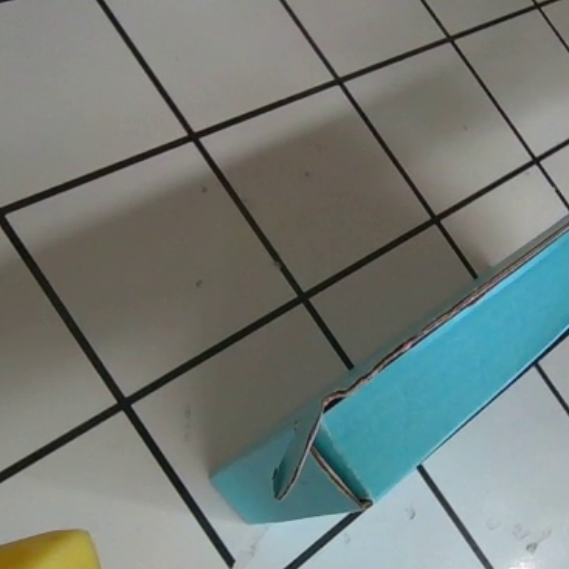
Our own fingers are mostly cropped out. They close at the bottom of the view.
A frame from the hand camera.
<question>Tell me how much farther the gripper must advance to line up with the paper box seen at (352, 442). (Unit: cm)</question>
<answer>6.0 cm</answer>
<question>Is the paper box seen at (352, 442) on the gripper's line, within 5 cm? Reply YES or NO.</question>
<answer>YES</answer>
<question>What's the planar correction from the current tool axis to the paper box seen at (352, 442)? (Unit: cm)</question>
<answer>0.3 cm to the left and 2.1 cm down</answer>
